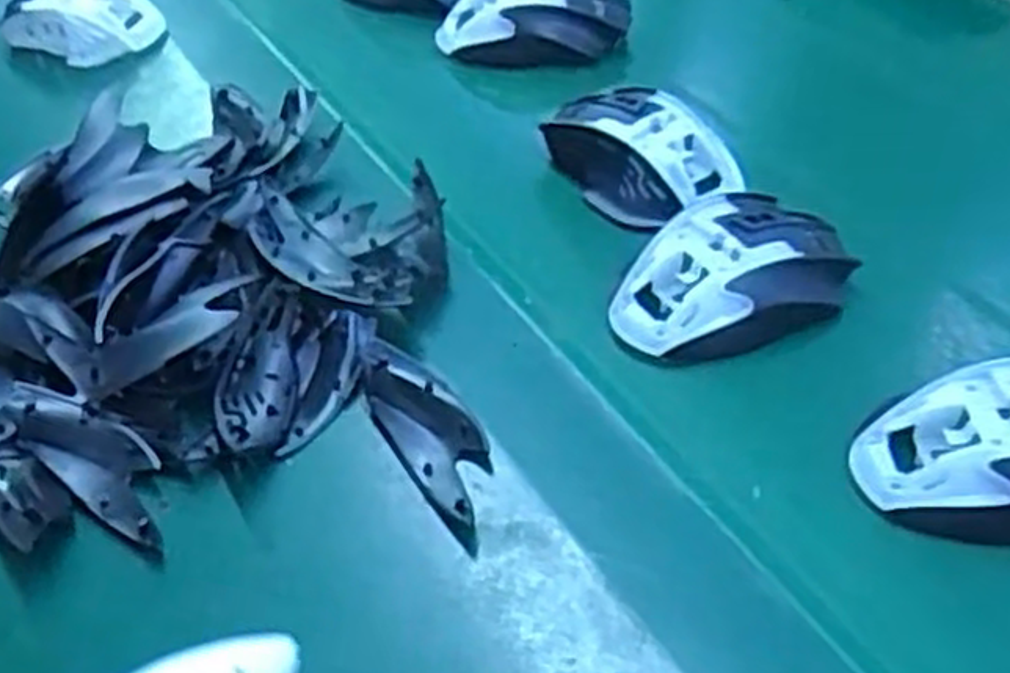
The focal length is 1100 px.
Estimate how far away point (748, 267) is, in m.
0.477
